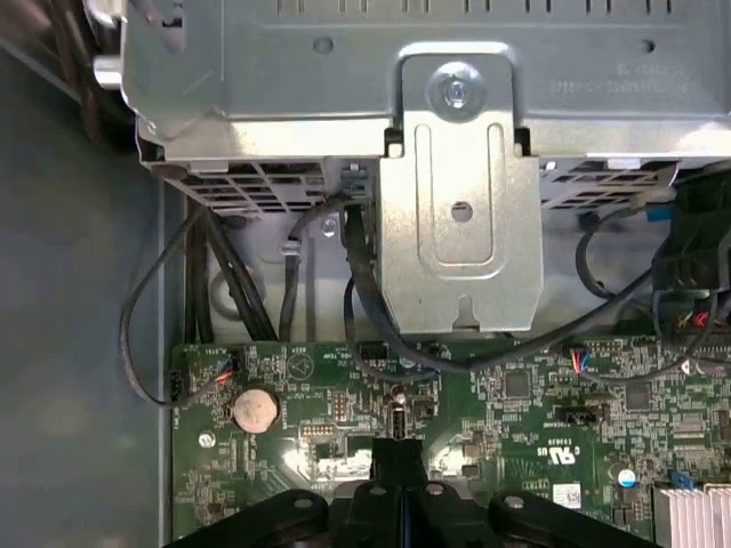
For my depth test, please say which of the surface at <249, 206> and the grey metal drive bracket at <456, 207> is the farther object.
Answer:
The surface at <249, 206>
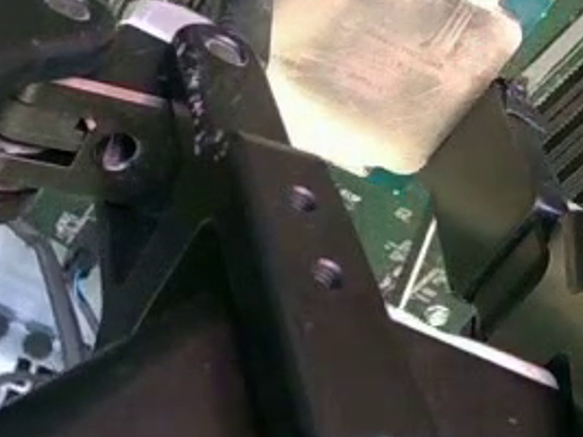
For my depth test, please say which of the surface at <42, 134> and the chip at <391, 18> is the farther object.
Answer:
The chip at <391, 18>
